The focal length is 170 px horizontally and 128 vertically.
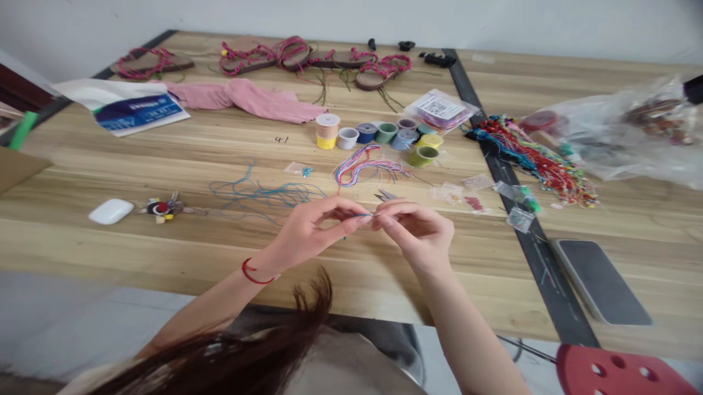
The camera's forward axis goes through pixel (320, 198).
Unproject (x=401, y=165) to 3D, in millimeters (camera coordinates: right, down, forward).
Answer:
(186, -101, 392)

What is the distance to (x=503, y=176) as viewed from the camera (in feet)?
1.256

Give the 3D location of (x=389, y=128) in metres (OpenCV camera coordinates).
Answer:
(0.165, -0.221, 0.408)

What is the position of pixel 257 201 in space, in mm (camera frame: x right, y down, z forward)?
(-125, 9, 343)

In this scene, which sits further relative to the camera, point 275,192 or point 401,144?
point 401,144

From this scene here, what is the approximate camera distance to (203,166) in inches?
15.21

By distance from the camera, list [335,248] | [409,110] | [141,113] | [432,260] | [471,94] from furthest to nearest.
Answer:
[471,94]
[141,113]
[409,110]
[335,248]
[432,260]

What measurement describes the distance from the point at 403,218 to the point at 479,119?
21.01 inches

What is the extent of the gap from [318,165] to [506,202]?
0.404 m

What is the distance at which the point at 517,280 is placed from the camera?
0.919ft

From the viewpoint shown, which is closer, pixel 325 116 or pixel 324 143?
pixel 325 116

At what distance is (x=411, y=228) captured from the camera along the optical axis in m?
0.212

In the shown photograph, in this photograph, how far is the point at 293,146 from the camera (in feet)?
1.361

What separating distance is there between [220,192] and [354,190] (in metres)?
0.279

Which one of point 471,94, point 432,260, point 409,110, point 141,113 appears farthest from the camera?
point 471,94

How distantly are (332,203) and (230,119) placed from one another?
48.3 cm

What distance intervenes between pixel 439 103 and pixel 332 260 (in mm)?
439

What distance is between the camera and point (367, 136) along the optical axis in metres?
0.401

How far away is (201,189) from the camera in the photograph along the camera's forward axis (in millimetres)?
358

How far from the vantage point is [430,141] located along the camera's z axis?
385 mm

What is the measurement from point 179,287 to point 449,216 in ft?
1.679

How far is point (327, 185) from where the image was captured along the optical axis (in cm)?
36.1

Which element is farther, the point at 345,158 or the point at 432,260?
the point at 345,158
